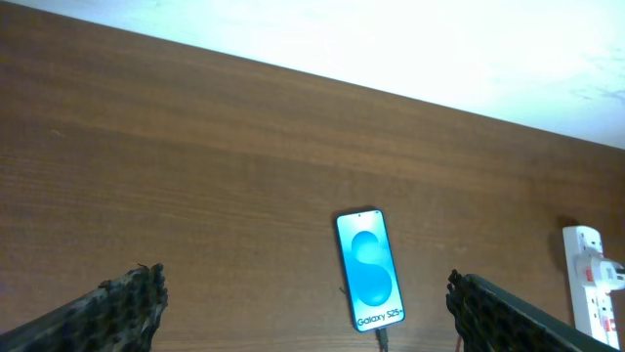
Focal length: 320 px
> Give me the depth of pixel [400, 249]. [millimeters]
477
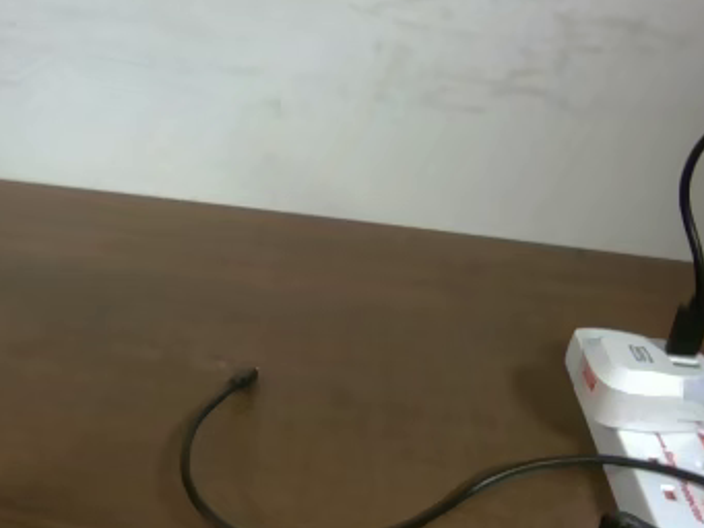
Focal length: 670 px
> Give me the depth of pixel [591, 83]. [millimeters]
577
